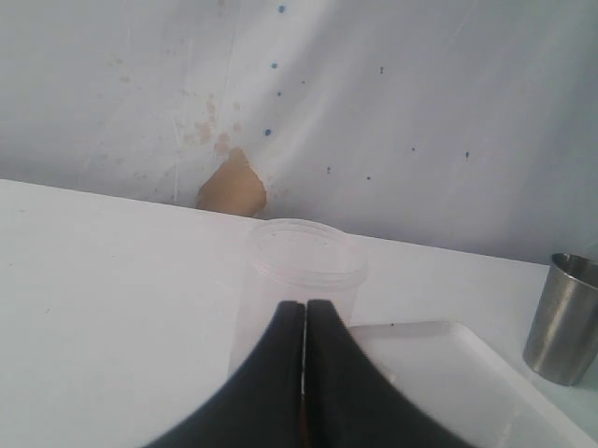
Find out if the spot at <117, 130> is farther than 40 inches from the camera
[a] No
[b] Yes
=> a
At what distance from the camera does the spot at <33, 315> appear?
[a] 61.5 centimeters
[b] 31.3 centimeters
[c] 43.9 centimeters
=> c
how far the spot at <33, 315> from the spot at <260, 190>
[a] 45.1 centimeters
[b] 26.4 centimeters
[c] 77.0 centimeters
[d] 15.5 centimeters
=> a
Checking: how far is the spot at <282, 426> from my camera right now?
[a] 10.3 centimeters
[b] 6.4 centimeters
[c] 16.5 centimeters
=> b
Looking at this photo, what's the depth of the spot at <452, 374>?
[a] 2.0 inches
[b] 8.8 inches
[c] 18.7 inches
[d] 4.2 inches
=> c
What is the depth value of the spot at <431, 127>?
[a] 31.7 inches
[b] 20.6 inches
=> a
